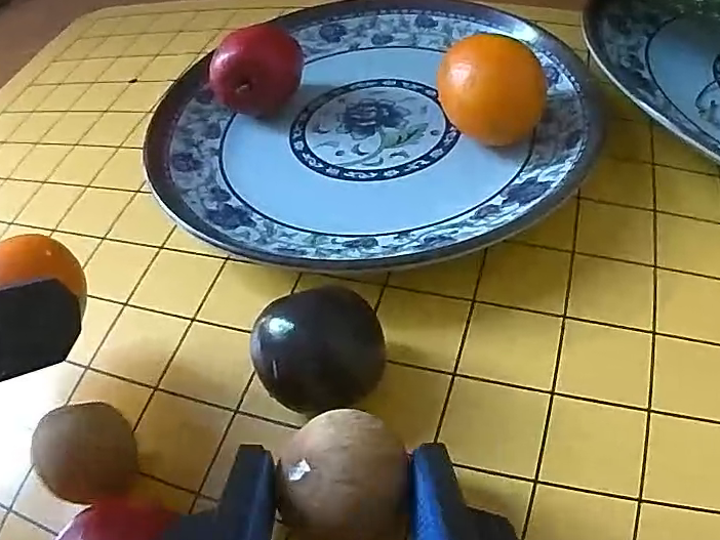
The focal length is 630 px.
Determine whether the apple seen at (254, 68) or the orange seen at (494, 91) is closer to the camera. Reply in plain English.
Weighing the apple seen at (254, 68) against the orange seen at (494, 91) for camera distance, the nearer is the orange.
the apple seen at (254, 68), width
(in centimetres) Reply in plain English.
A gripper closing on the apple seen at (254, 68) needs an opening of about 3.2 cm.
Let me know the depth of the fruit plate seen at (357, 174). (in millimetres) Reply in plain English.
The distance between the lens and the fruit plate seen at (357, 174) is 189 mm.
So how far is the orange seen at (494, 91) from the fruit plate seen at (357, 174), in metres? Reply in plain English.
The real-world distance between the orange seen at (494, 91) and the fruit plate seen at (357, 174) is approximately 0.048 m.
